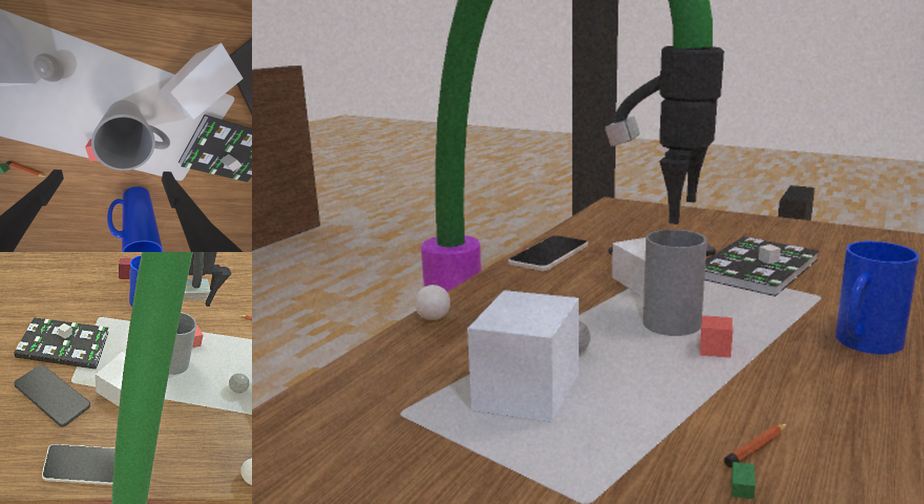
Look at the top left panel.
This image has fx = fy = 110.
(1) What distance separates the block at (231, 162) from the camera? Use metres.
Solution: 0.23
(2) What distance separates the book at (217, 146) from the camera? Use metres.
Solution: 0.23
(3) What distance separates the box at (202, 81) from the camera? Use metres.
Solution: 0.15
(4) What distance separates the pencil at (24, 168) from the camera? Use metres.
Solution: 0.26
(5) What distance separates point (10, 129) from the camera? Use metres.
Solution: 0.23
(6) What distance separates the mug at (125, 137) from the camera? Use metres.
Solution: 0.21
